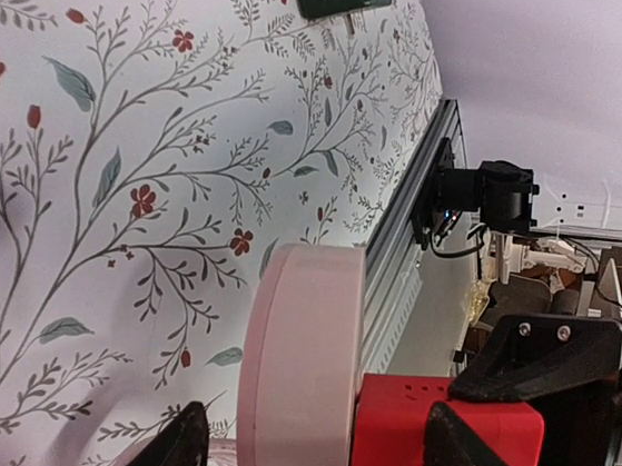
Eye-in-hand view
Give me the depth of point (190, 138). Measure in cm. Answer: 19
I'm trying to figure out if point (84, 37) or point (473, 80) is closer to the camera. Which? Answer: point (84, 37)
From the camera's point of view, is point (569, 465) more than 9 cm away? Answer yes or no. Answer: yes
